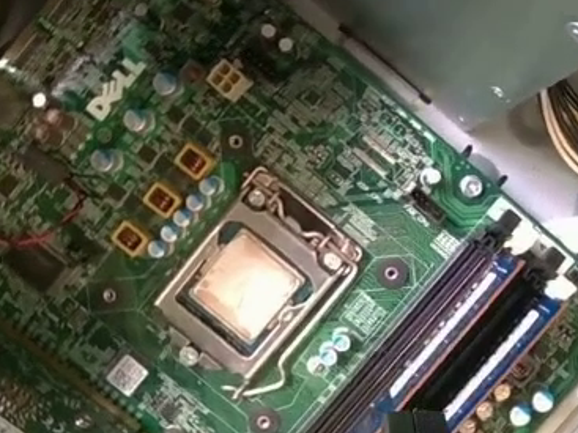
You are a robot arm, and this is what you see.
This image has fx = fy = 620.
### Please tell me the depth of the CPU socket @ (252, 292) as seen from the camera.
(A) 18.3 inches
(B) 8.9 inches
(B)

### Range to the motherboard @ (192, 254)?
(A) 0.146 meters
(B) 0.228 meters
(B)

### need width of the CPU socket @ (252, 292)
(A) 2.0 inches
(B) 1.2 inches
(A)

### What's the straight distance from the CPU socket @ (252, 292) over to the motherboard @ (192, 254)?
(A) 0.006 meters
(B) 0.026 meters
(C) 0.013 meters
(B)

